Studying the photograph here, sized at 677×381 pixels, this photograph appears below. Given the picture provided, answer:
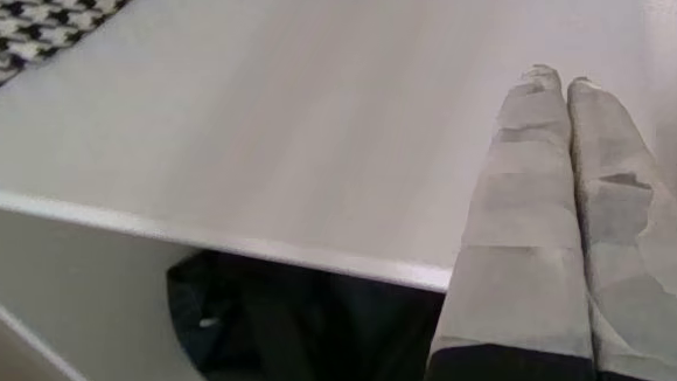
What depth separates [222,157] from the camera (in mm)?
425

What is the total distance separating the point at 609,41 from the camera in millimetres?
376

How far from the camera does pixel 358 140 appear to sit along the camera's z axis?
0.395 m

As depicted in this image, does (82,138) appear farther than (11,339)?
No

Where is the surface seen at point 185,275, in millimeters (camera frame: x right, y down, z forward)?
(-144, 81, 784)

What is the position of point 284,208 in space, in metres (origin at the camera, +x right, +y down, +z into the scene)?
(-0.024, 0.008, 0.384)

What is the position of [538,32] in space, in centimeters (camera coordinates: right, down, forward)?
(11.1, -8.8, 40.2)

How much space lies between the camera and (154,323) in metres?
0.790

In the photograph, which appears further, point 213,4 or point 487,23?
point 213,4

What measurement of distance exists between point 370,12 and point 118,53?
0.578ft

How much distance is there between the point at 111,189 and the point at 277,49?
0.125 m

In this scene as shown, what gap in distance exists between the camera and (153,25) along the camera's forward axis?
542mm

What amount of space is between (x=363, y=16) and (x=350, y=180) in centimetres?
13.6

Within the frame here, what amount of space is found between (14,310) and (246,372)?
8.95 inches

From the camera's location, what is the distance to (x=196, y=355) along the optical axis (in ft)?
2.644

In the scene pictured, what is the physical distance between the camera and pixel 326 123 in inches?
16.30

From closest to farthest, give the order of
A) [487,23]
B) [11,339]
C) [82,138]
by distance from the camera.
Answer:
[487,23], [82,138], [11,339]

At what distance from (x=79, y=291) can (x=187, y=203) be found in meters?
0.343

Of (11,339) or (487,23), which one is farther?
(11,339)

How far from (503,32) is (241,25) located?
7.15 inches

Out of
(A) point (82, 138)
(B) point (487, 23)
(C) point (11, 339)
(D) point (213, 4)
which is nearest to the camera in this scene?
(B) point (487, 23)

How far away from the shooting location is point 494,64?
397 millimetres

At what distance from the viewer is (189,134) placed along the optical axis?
1.466ft
